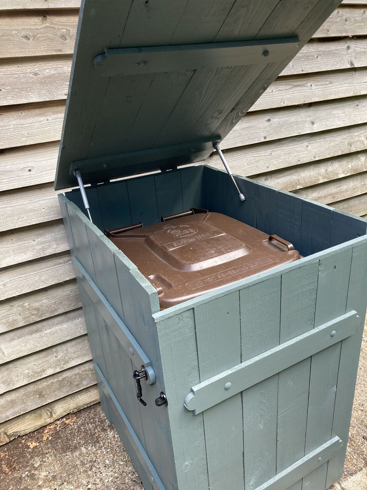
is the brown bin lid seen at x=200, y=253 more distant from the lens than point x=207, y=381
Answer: yep
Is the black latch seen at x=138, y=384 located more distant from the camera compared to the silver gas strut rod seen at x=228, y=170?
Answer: nope
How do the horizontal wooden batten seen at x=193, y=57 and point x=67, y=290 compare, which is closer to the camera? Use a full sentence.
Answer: In the comparison between the horizontal wooden batten seen at x=193, y=57 and point x=67, y=290, the closer to the camera is the horizontal wooden batten seen at x=193, y=57.
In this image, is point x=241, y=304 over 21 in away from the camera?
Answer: yep
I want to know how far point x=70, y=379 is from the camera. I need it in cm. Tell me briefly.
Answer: The z-distance from the camera to point x=70, y=379 is 216.8 cm.
